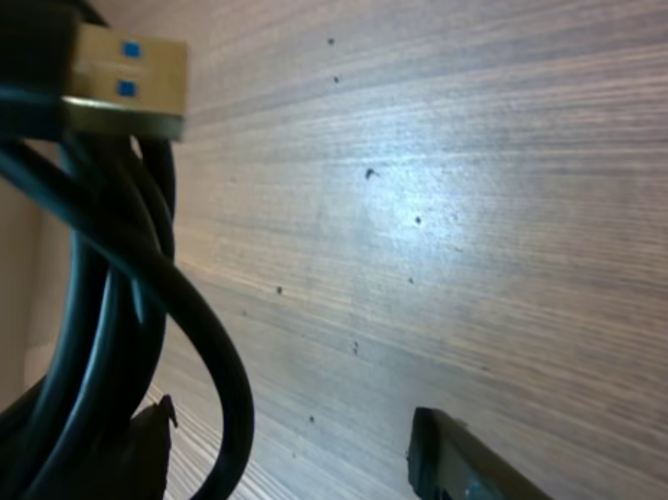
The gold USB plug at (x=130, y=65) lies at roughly 6.3 centimeters from the camera.
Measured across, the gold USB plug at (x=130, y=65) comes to 1.5 centimeters.
